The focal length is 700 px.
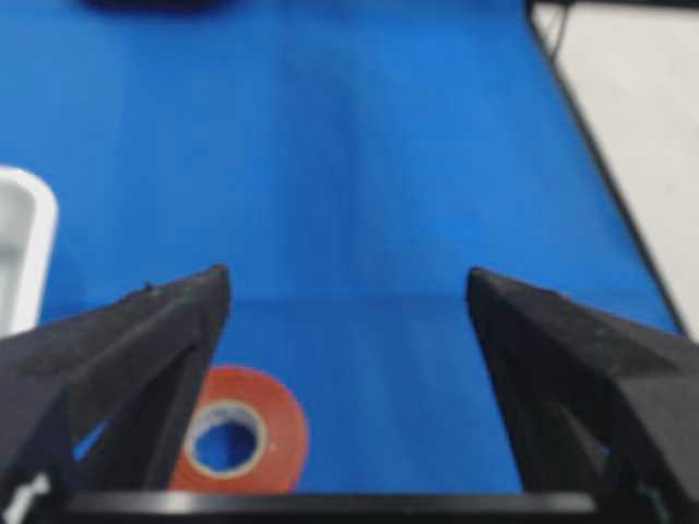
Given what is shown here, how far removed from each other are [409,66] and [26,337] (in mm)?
484

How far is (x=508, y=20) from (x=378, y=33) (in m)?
0.128

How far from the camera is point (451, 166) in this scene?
487 mm

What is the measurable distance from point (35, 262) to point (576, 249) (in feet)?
1.067

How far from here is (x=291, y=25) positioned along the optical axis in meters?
0.565

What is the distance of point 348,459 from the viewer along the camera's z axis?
34.0 cm

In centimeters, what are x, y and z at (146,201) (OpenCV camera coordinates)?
(-11.7, -3.5, 42.9)

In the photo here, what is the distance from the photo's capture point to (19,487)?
0.087 metres

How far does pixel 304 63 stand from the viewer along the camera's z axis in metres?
0.535

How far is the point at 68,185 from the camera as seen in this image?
0.429m

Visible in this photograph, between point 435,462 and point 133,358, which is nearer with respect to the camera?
point 133,358

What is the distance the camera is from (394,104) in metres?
0.521

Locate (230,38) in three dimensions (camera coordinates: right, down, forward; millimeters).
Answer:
(-83, -171, 542)

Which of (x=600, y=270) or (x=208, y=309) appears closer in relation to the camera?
(x=208, y=309)

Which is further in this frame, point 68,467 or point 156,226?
point 156,226

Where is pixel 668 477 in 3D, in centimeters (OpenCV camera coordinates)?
(3.9, 2.6, 8.1)

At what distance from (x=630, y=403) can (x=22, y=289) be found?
11.65 inches

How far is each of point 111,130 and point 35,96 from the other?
0.062 m

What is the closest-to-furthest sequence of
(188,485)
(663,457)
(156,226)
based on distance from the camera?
(663,457) → (188,485) → (156,226)

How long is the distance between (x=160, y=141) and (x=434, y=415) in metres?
0.253

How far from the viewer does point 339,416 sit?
35.3 centimetres

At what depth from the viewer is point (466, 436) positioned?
1.170 feet

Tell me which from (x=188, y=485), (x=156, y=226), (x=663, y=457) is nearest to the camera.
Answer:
(x=663, y=457)
